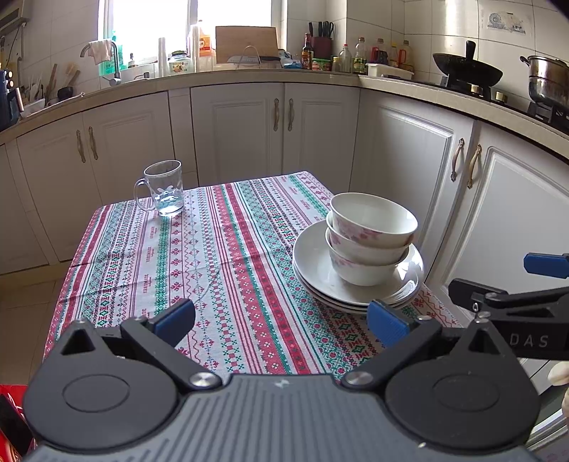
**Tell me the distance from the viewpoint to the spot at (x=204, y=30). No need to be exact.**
43 inches

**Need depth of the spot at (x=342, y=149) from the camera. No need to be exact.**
48 inches

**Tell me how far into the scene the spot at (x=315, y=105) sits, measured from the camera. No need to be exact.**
41 inches

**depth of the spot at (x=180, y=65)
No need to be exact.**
42 inches

